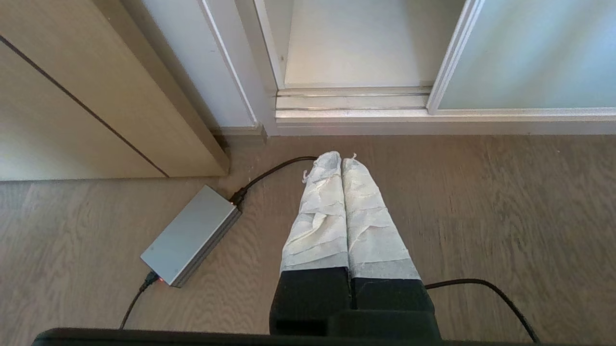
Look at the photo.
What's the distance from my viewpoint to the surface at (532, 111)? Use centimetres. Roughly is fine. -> Maybe 73 cm.
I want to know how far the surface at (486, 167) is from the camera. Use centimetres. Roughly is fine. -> Looks like 75 cm.
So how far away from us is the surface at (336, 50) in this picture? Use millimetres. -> Around 846 mm.
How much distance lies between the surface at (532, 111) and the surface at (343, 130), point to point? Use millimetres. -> That's roughly 444 mm.
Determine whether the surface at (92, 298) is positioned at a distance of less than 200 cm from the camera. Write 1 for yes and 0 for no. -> 1
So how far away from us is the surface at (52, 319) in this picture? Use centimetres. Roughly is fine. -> It's 69 cm away.
